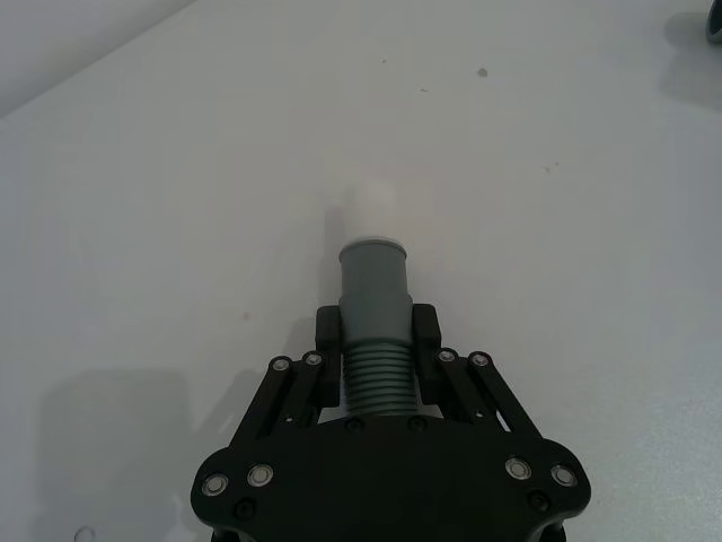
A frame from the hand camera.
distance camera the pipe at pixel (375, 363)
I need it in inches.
About 5.7 inches.
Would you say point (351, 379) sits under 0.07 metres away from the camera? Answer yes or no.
no
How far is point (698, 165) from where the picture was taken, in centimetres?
Its depth is about 19.7 centimetres.
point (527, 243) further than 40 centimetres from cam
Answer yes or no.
no
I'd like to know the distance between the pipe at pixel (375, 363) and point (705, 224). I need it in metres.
That's roughly 0.153 metres.
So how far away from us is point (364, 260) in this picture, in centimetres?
16.4 centimetres.
